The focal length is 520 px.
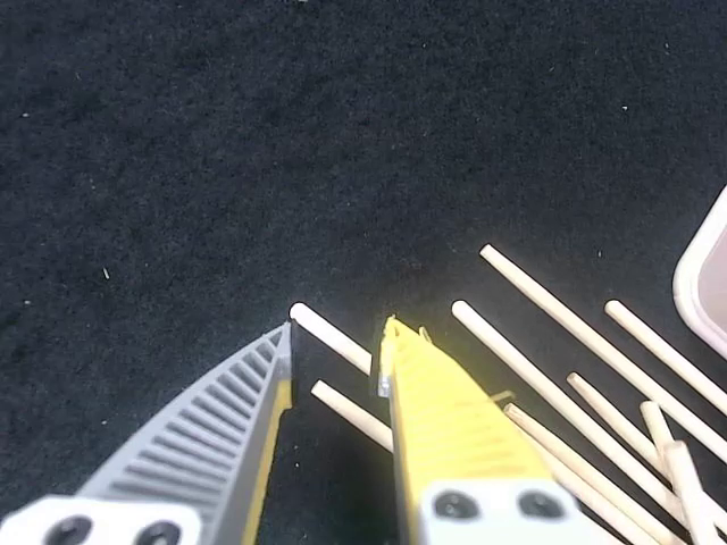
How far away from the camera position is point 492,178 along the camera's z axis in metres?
0.183

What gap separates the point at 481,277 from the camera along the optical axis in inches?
6.89

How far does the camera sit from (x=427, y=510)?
0.073m

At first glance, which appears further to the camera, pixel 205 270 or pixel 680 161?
pixel 680 161

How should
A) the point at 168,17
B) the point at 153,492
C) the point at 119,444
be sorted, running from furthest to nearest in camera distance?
the point at 168,17
the point at 119,444
the point at 153,492

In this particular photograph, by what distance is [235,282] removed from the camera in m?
0.163

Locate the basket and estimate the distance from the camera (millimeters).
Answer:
[707, 285], 182 millimeters

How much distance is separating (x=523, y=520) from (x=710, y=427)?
14.5 centimetres

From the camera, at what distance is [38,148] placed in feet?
0.532

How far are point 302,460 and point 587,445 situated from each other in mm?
93

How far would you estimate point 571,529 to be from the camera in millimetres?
71

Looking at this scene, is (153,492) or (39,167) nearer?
(153,492)

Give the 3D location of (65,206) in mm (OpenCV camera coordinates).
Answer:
(-88, -18, 160)

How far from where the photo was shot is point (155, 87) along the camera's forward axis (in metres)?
0.172

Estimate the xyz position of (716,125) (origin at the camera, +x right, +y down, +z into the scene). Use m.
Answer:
(0.143, -0.055, 0.202)

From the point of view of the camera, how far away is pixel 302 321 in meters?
0.163

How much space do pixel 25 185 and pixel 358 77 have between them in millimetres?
113

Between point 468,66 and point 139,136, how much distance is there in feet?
0.388
